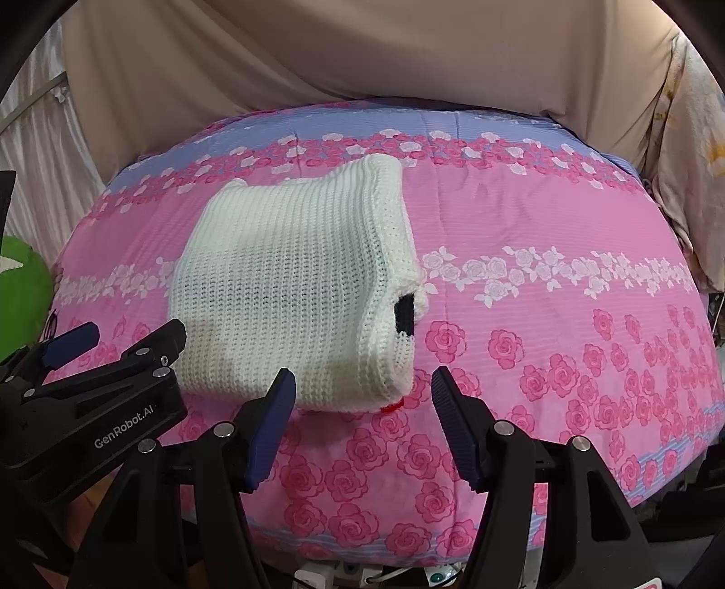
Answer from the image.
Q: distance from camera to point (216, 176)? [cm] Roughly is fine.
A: ~42 centimetres
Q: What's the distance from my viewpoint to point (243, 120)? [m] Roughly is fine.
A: ~0.59 metres
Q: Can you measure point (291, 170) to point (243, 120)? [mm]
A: ~405 millimetres
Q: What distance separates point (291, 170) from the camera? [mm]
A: ~397 millimetres
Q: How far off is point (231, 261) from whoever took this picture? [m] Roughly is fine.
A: ~0.22 metres
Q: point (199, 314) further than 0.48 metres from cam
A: no
